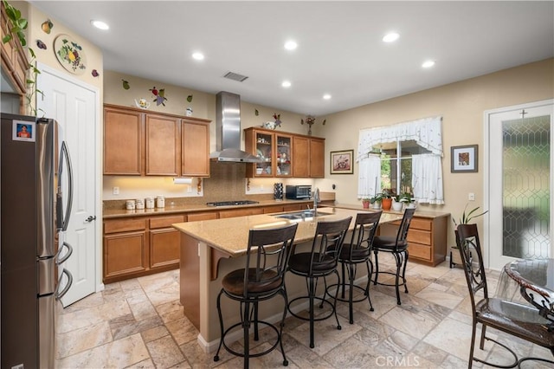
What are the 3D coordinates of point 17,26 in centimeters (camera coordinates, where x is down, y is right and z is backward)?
(-122, -200, -202)

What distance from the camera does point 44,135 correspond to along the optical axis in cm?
173

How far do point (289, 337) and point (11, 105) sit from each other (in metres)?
3.16

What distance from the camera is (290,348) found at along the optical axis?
7.00 feet

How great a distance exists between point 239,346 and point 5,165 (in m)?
2.06

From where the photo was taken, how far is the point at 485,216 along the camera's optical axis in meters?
4.02

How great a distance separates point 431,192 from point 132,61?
200 inches

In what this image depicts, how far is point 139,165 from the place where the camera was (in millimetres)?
3818

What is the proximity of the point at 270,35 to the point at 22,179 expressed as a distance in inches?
101

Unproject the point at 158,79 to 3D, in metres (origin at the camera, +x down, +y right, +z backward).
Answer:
(-1.69, -1.90, -4.20)

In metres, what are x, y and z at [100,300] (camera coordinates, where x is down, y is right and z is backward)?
(1.32, -2.02, -2.98)

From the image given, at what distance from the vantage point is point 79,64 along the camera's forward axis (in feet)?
9.65

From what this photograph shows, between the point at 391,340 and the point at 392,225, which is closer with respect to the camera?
the point at 391,340

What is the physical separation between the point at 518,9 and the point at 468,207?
9.06 ft

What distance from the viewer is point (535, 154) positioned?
3.60 m

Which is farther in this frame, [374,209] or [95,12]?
[374,209]

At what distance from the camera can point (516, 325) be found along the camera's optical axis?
1657 millimetres

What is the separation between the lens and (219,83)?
4.39 meters

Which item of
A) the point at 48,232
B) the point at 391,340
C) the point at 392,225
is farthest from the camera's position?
the point at 392,225

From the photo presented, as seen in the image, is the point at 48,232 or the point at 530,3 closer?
the point at 48,232

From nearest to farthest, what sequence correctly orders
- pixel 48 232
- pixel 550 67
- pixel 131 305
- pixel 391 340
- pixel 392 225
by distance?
pixel 48 232
pixel 391 340
pixel 131 305
pixel 550 67
pixel 392 225

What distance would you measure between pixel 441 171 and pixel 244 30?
384 centimetres

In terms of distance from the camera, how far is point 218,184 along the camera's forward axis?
5027mm
